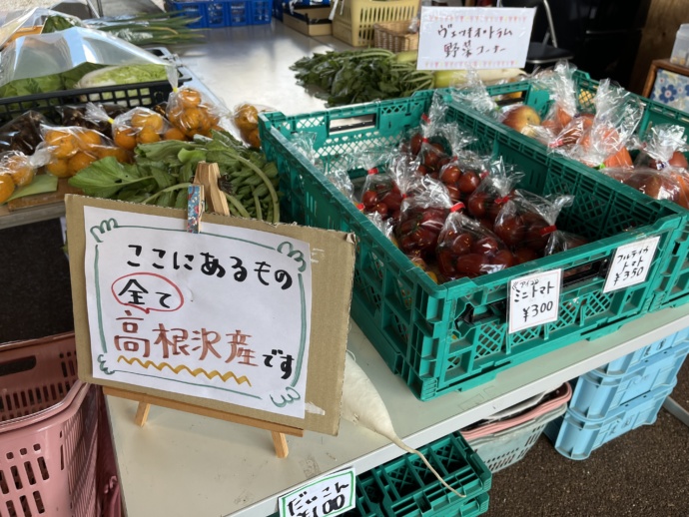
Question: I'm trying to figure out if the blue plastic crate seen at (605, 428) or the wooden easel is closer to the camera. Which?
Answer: the wooden easel

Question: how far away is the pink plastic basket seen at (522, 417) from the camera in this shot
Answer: roughly 54.5 inches

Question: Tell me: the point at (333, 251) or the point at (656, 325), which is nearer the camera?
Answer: the point at (333, 251)

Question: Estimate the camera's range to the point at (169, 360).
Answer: roughly 36.1 inches

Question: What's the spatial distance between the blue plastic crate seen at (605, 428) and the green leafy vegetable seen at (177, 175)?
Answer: roughly 38.0 inches

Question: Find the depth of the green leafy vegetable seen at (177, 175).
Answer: roughly 48.9 inches

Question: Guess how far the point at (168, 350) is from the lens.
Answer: roughly 35.9 inches

